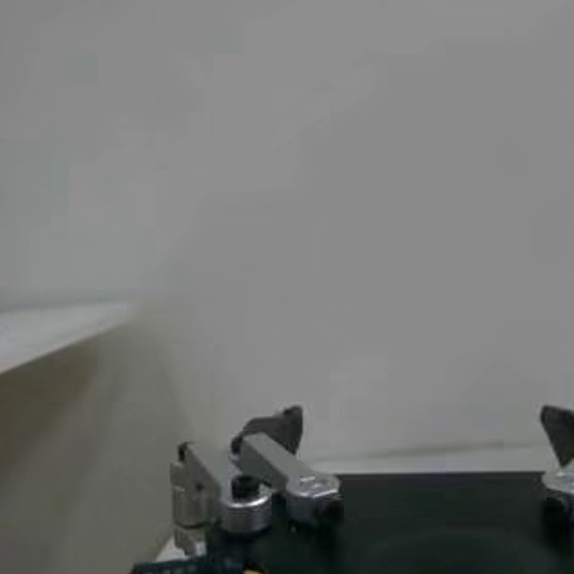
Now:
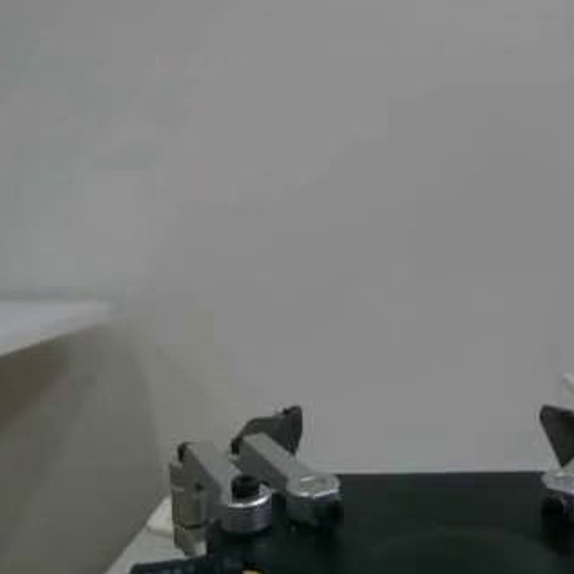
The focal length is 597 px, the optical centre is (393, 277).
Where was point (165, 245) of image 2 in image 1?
[180, 240]
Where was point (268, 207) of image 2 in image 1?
[278, 191]
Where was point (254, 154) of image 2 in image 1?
[258, 139]
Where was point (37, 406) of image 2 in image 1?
[74, 410]
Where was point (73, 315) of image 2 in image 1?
[96, 318]
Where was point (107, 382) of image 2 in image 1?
[139, 381]
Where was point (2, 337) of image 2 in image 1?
[27, 345]
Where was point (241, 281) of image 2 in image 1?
[259, 269]
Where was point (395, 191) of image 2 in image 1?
[404, 161]
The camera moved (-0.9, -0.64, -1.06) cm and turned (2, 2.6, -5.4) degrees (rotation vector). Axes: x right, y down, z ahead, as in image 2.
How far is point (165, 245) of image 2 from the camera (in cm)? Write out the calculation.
Same point in image 1: (180, 240)
Lens distortion: small
Corrected for the turn = (180, 240) rotated by (-2, -2.6, 5.4) degrees = (153, 239)
Parallax in x = 153 - 165 = -12 px
Pixels from centre = 153 - 393 = -240 px
Depth = (focal length · move right - pixels from centre · move ahead) / parallax = (597 · (-0.9) - (-240) · (-1.06)) / (-12) = (-537.3 - 254.4) / (-12) = -791.7 / (-12) = 66.0 cm
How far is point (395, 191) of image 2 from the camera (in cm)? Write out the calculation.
Same point in image 1: (404, 161)
Lens distortion: small
Corrected for the turn = (404, 161) rotated by (-2, -2.6, 5.4) degrees = (387, 183)
Parallax in x = 387 - 395 = -8 px, too small to triangulate
Depth by eye ≈ 66.5 cm
